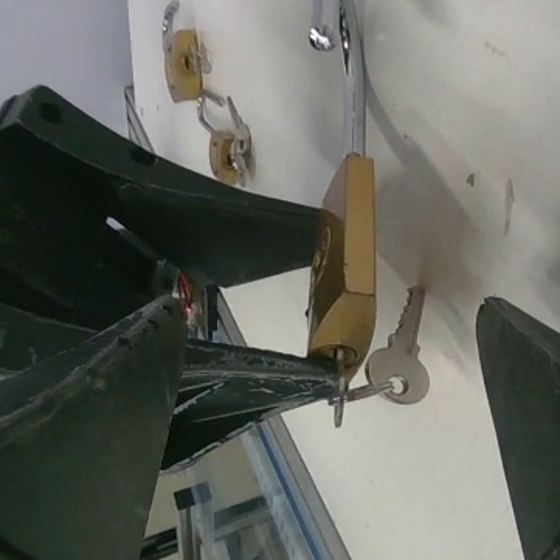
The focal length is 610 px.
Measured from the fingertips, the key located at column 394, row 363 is 42 millimeters away.
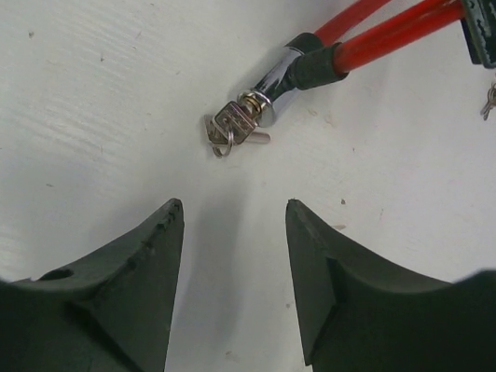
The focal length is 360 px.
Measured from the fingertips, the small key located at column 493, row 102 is 290 millimeters away.
